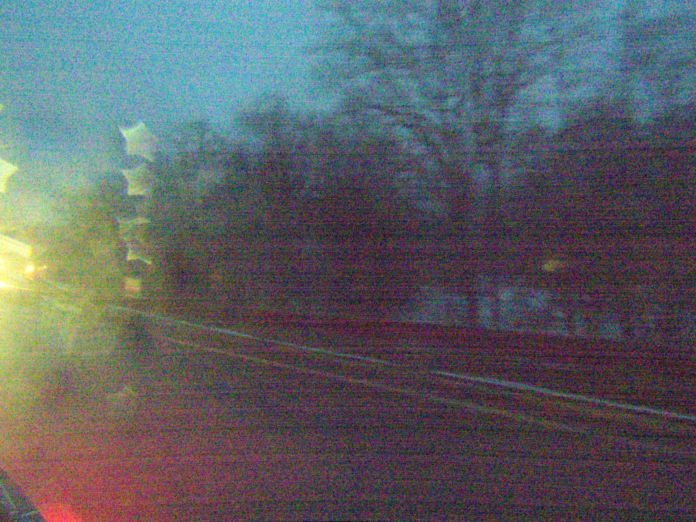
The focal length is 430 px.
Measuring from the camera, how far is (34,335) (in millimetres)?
9776

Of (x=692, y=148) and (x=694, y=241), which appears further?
(x=692, y=148)

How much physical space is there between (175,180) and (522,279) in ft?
135

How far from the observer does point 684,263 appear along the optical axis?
63.2 ft

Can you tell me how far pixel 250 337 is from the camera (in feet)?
103

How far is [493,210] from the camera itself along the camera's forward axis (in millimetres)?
31242

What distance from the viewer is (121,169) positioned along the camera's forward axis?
73.4 metres

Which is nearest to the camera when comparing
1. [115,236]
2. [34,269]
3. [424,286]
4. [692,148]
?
[424,286]

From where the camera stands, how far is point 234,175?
45309mm

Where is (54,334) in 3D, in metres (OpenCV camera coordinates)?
(-6.85, 1.66, 9.98)

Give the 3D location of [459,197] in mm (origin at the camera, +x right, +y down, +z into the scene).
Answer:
(9069, -5035, 35600)

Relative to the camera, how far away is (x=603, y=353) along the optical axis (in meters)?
17.5

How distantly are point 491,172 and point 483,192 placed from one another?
63.6 inches

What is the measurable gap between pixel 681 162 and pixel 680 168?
3.69 meters

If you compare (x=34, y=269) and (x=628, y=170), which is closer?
(x=628, y=170)

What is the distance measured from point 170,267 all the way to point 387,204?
108ft

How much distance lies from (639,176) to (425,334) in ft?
46.2

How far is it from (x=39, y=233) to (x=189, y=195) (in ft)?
61.9

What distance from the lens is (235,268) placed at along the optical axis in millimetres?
57064

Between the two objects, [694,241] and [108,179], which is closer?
[694,241]

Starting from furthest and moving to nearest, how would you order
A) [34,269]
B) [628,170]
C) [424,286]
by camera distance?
[34,269] > [628,170] > [424,286]

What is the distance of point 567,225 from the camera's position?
2593 centimetres

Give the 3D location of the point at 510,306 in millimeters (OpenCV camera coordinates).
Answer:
(8925, 2424, 24085)
